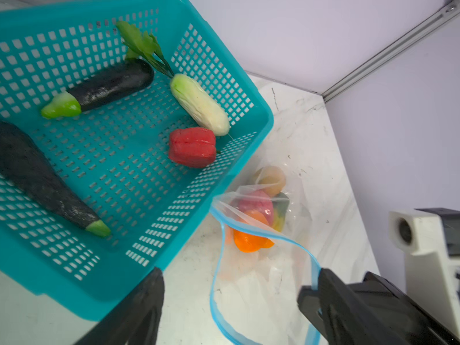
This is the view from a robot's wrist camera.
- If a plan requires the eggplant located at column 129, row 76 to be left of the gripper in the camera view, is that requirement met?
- Yes.
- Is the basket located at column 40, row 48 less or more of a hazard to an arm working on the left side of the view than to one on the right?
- More.
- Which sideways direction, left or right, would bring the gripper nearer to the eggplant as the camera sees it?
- Left.
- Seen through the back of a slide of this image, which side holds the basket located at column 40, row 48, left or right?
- Right.
